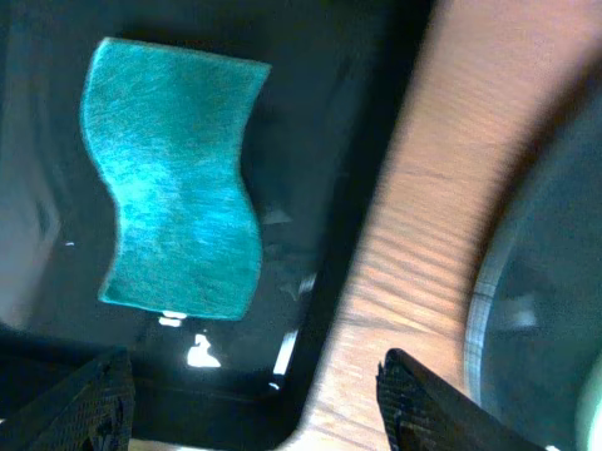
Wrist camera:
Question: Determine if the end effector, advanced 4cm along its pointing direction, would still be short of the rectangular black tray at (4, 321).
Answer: yes

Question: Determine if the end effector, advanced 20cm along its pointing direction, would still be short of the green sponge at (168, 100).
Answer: no

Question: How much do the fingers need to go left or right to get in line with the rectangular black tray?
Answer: left by 13.1cm

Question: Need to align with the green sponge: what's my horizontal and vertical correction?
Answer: left by 3.5cm, up by 4.5cm

